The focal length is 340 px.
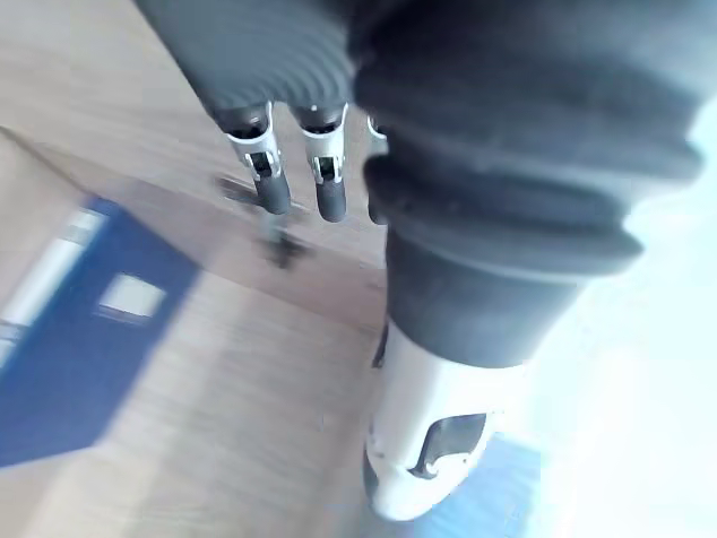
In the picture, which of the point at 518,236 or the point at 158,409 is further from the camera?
the point at 158,409

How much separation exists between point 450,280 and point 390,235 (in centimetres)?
1.4

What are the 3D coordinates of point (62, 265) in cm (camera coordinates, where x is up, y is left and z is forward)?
(0.4, 29.7, 35.5)

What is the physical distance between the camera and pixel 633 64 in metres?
0.04

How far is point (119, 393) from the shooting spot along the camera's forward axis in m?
0.47

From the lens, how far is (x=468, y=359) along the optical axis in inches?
2.83

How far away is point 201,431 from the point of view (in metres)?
0.52

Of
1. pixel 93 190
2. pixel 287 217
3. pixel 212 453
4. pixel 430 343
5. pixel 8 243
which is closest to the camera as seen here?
pixel 430 343

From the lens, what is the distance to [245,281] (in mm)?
531

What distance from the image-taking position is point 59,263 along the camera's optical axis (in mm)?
356

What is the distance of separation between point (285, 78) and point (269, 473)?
1.840ft

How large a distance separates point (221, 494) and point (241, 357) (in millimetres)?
193

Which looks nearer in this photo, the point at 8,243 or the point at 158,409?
the point at 8,243

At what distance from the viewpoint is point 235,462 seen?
50.4cm

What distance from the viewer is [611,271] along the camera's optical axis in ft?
0.20

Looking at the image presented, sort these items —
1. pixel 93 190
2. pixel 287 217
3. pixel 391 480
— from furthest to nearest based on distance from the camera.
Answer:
pixel 93 190 > pixel 287 217 > pixel 391 480

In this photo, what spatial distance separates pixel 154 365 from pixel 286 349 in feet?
0.67

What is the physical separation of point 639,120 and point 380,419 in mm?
83

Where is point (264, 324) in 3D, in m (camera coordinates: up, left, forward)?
(-0.090, 0.151, 0.553)

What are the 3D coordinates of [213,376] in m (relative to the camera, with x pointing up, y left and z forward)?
(-0.168, 0.225, 0.535)

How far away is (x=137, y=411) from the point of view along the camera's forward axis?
52.2 cm

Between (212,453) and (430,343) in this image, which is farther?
(212,453)

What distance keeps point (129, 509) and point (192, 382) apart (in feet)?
0.62
